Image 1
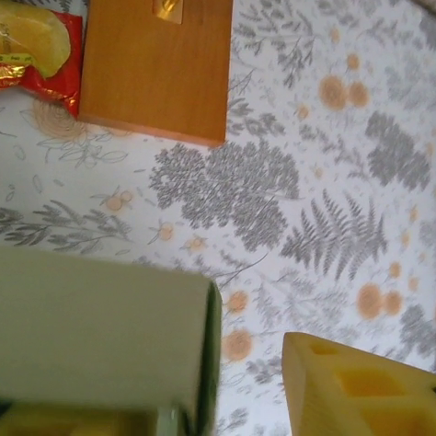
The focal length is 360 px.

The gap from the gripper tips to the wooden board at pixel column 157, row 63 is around 0.25 m.
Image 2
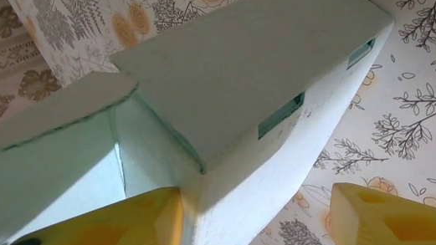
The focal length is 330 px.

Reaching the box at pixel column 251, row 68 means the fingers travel 0.00 m to the left, 0.03 m up and 0.02 m forward.
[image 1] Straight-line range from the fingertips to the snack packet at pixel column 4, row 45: 0.25 m.
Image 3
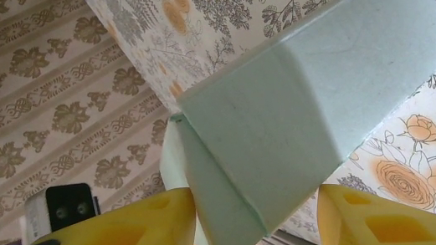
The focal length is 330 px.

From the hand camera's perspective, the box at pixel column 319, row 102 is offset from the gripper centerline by 0.02 m up.
